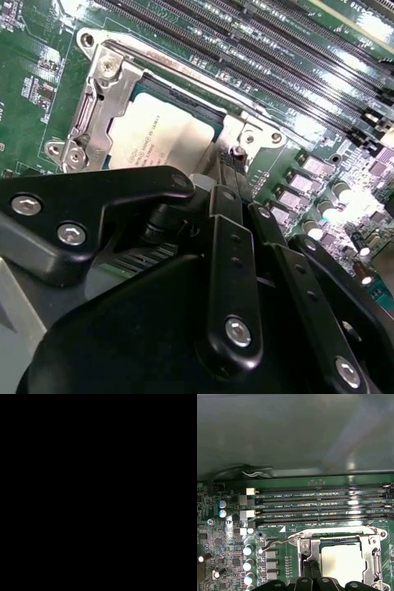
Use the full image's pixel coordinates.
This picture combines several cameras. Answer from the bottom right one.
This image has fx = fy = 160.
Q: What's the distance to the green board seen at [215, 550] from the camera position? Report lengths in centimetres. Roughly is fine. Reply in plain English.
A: Estimated at 16 cm.
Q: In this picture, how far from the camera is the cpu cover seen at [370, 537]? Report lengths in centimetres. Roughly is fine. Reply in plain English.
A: About 16 cm.
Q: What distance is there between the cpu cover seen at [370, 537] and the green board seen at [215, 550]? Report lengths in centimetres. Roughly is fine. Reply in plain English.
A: I'd say 16 cm.
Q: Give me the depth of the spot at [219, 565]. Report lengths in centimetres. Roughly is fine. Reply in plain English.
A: It's about 16 cm away.
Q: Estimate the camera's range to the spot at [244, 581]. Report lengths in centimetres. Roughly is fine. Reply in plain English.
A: I'd estimate 15 cm.
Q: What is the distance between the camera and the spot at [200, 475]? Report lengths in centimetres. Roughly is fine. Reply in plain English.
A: Roughly 15 cm.
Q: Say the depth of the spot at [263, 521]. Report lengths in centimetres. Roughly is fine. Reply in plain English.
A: Its depth is about 16 cm.
